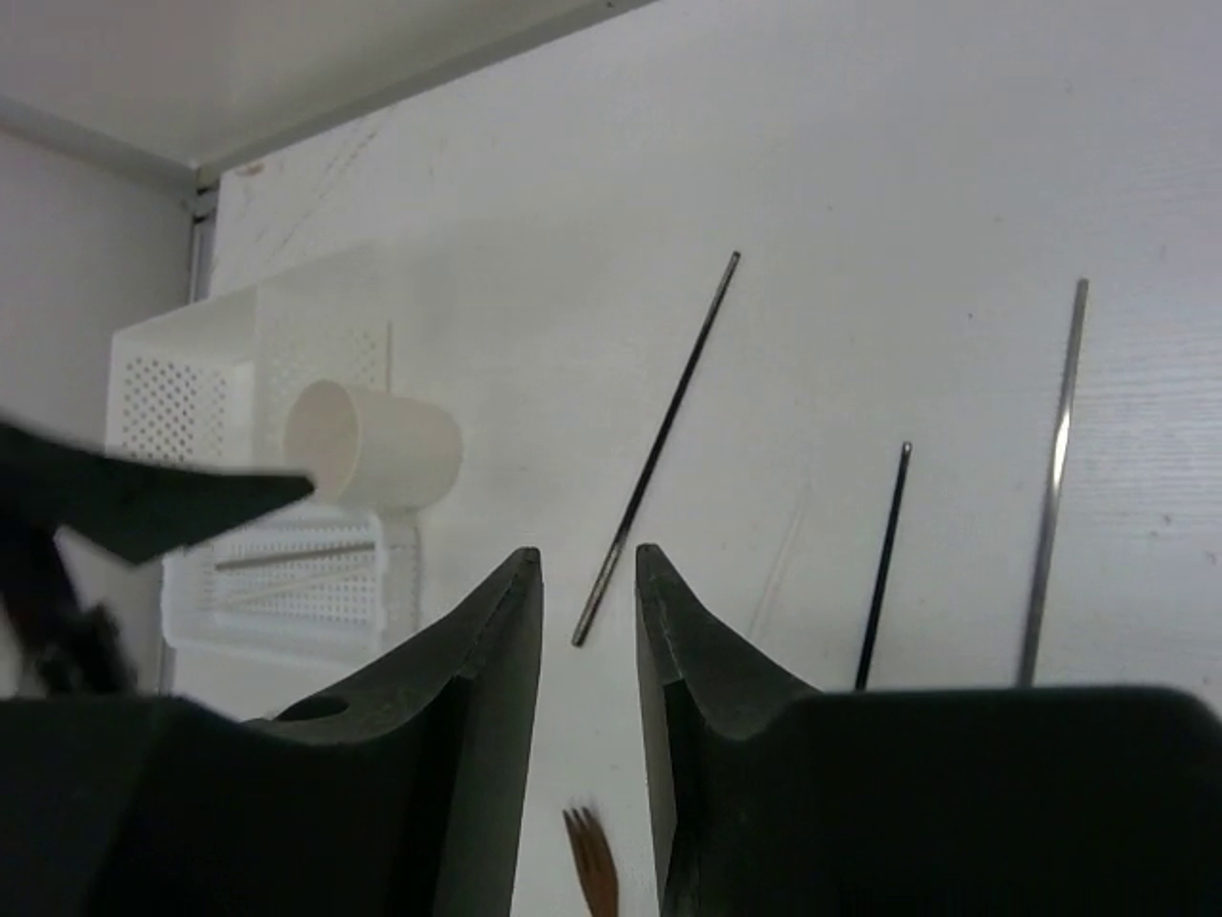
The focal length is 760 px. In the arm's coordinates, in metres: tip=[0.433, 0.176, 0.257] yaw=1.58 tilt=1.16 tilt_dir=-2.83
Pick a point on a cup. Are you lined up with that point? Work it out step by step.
Cup: at (373, 444)
Spot straight below the gripper: (892, 583)
Gap right in the picture ≈ -0.258 m
Gap up in the picture ≈ 0.082 m
Picture right, in the arm's axes = (cos(yaw), sin(yaw)) = (cos(1.58), sin(1.58)) = (-0.009, 1.000)
Picture up, in the arm's axes = (-sin(yaw), cos(yaw)) = (-1.000, -0.009)
Move = gap right · picture right + gap up · picture up = -0.258 · (-0.009, 1.000) + 0.082 · (-1.000, -0.009) = (-0.080, -0.259) m
Goal = tip + move = (0.433, 0.176) + (-0.080, -0.259) = (0.353, -0.083) m
Distance to move = √((-0.080)² + (-0.259)²) = 0.271 m
Lined up (within 0.02 m)? 0.271 ≥ 0.02, so no
